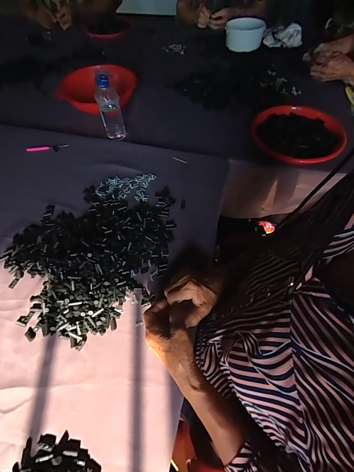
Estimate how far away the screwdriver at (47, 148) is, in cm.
69.7
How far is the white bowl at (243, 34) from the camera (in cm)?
97.8
